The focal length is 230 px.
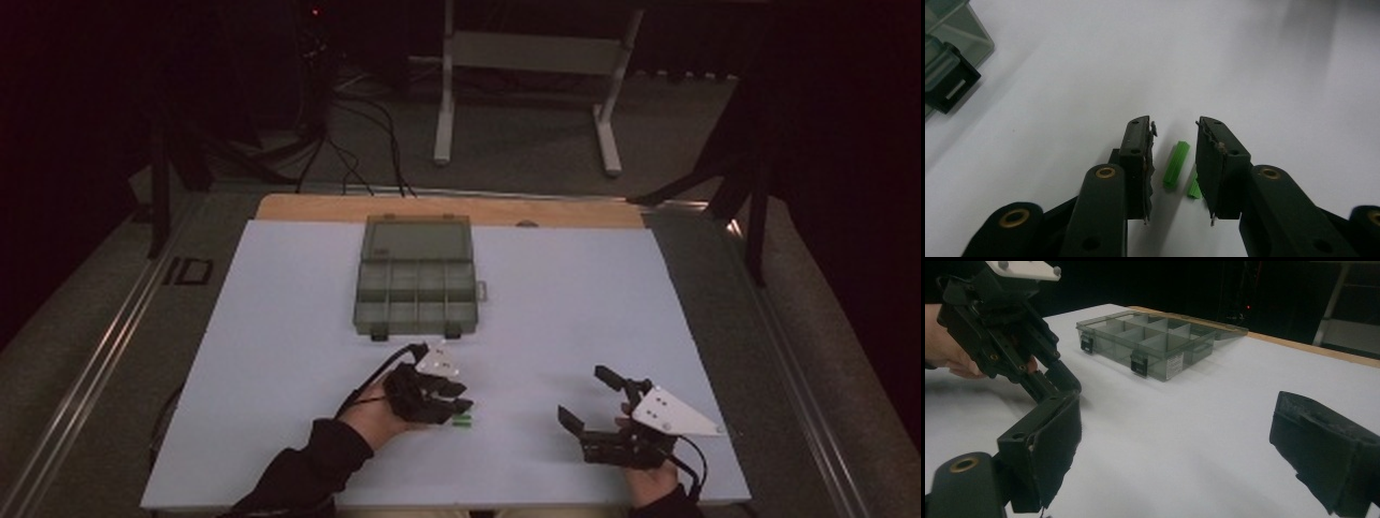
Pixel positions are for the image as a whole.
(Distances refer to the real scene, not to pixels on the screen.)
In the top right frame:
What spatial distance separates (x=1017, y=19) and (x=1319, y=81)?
0.210 metres

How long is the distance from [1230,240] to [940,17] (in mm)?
169

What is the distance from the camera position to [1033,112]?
12.7 centimetres

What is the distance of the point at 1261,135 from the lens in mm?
137

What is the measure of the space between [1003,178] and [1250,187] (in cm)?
10.9

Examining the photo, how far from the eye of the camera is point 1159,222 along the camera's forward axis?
110 mm

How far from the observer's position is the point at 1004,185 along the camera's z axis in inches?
4.31

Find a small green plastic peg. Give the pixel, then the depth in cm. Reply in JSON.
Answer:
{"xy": [1175, 164], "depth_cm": 11.8}

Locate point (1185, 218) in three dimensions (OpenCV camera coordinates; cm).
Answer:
(1.6, 4.3, 11.2)

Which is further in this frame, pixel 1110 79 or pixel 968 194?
pixel 1110 79

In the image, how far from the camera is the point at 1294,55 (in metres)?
0.169

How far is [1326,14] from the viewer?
193 mm

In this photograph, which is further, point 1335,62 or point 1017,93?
point 1335,62

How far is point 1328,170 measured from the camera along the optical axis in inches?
5.20

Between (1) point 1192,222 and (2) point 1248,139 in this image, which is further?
(2) point 1248,139

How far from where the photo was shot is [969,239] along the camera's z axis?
0.325 ft

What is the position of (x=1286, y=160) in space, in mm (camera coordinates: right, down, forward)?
(76, 18, 132)

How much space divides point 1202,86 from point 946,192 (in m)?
0.143
